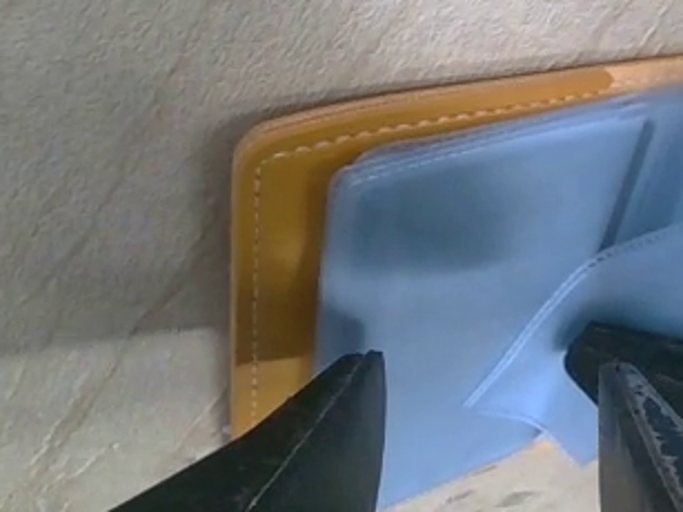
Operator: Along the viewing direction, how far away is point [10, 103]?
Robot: The camera is separated from point [10, 103] by 11.7cm.
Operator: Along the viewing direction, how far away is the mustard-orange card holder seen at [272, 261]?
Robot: The camera is separated from the mustard-orange card holder seen at [272, 261] by 14.3cm.
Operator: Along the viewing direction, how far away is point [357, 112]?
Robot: The camera is separated from point [357, 112] by 13.1cm.
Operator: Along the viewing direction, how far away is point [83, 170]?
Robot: The camera is separated from point [83, 170] by 12.6cm.
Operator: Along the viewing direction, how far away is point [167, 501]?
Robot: The camera is separated from point [167, 501] by 9.3cm.
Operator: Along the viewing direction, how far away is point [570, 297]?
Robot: The camera is separated from point [570, 297] by 16.5cm.
